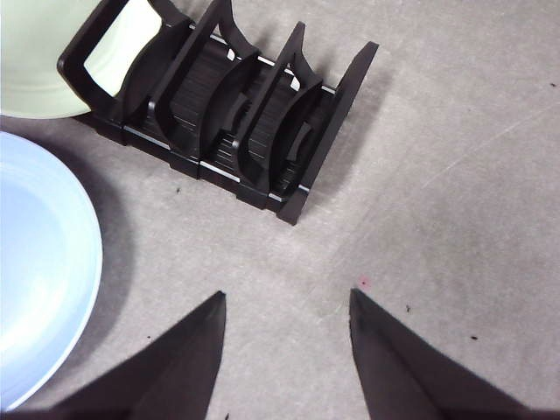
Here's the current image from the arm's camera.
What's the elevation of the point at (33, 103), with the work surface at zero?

45 mm

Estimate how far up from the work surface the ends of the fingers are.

172 mm

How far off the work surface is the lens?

298 mm

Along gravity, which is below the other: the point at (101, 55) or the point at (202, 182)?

the point at (202, 182)

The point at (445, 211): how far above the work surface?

0 mm

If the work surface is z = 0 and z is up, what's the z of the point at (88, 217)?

28 mm

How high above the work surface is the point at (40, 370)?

25 mm

